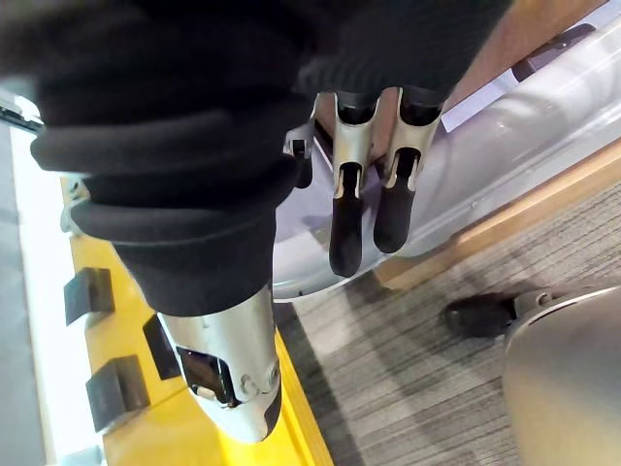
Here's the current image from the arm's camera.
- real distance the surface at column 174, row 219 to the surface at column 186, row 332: 3.2 cm
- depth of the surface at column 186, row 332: 7.2 cm
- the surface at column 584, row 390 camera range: 12.6 cm
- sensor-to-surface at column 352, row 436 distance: 59.8 cm
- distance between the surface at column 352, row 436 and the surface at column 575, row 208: 59.1 cm
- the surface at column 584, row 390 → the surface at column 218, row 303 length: 16.3 cm
